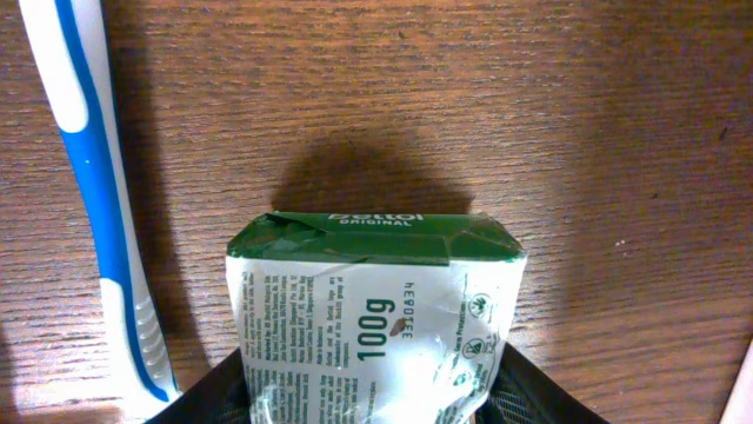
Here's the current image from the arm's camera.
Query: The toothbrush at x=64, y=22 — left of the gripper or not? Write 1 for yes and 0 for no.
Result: 1
